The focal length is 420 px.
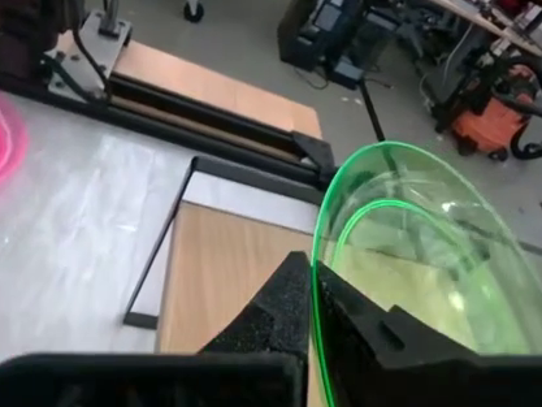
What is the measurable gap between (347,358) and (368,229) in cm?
8.3

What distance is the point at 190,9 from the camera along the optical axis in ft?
7.54

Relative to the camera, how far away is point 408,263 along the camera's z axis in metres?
0.16

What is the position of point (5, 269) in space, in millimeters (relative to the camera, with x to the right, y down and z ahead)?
(-196, 49, 305)

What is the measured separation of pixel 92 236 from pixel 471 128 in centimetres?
278.6

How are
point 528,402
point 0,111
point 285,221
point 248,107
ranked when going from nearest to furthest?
point 528,402
point 285,221
point 0,111
point 248,107

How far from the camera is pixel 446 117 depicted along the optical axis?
9.154ft

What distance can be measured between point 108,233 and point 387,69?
311.1 cm

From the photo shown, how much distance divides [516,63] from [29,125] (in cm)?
295.8

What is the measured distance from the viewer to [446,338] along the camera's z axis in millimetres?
63

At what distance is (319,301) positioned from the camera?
90 millimetres

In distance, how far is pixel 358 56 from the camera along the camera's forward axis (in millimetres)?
2599

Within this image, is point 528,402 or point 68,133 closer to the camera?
point 528,402

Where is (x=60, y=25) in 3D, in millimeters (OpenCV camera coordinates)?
(-201, -169, 389)

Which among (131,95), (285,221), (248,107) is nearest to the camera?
(285,221)

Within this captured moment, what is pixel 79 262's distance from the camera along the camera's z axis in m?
0.33

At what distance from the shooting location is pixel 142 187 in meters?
0.41

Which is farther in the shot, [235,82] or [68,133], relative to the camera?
[235,82]

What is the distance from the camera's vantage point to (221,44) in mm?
2282

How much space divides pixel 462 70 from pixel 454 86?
0.506 ft

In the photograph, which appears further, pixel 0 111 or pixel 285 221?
pixel 0 111

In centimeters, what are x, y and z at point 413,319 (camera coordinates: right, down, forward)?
(2.4, 1.9, 7.0)

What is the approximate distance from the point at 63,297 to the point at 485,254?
28.6cm
